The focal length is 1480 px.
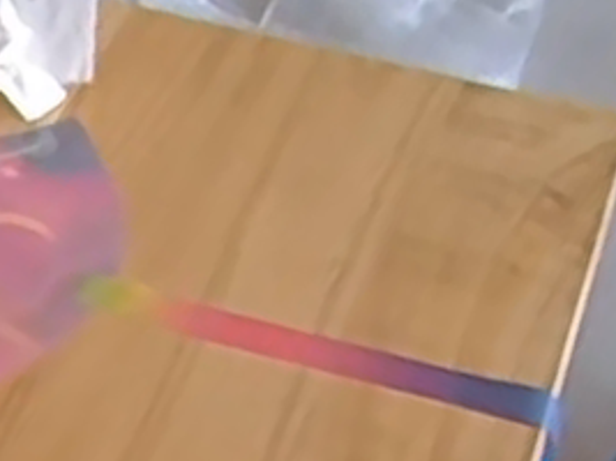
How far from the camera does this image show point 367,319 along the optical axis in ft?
2.326

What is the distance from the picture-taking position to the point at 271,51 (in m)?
0.836

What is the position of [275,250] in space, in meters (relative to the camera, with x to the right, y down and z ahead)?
(-0.016, 0.010, 0.746)

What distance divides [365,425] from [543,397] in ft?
0.285

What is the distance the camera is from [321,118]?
2.656ft

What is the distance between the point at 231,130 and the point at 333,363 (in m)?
0.177

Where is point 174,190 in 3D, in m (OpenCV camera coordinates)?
(-0.070, -0.021, 0.784)

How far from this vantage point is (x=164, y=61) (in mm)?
852

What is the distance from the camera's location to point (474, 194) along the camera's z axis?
766 mm

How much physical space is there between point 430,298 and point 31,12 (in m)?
0.301

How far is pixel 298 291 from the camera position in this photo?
724 mm

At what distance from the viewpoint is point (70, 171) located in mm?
779

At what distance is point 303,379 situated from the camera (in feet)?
2.256

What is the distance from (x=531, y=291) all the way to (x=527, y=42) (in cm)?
87.2

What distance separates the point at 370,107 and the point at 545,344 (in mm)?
179

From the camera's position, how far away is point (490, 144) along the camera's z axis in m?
0.793

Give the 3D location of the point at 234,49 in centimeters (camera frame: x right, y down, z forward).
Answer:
(-4.2, -10.3, 84.7)
